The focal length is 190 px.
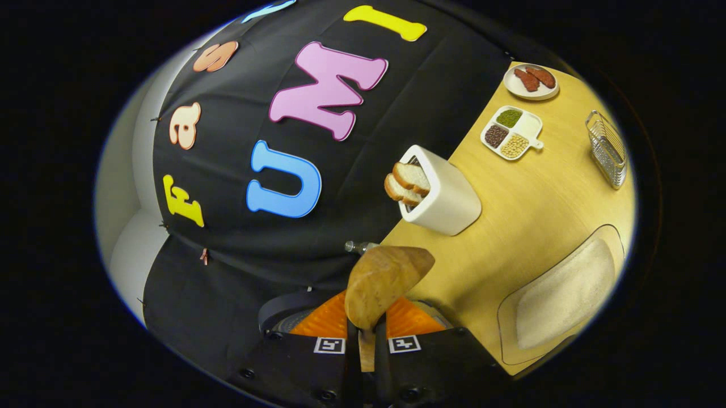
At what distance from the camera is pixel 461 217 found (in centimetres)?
35.2

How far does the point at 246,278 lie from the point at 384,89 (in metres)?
1.10

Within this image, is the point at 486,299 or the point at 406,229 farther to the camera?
the point at 406,229

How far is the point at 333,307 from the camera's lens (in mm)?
99

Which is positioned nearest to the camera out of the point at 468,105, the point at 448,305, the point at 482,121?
the point at 448,305

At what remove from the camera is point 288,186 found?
632mm

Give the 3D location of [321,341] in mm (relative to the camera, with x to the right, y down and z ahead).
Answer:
(-20, 71, 60)

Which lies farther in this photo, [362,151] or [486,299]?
[362,151]

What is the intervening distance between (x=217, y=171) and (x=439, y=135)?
85.7 cm

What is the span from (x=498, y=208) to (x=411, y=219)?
20.6cm

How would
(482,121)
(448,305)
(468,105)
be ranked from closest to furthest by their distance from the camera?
1. (448,305)
2. (482,121)
3. (468,105)

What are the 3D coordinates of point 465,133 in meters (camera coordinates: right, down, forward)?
(0.377, -0.314, 0.550)

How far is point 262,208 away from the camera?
641mm

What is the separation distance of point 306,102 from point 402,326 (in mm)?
622

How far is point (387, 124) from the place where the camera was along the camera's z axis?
532mm

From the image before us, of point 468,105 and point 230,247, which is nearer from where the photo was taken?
point 468,105

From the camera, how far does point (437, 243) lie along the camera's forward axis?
477 mm

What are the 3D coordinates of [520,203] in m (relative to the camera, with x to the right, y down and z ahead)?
(0.320, -0.011, 0.270)

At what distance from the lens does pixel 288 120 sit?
493 millimetres

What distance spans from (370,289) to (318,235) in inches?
27.13

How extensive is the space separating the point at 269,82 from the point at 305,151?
322 mm

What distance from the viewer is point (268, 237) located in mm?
693

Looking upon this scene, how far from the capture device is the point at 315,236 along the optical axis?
739mm
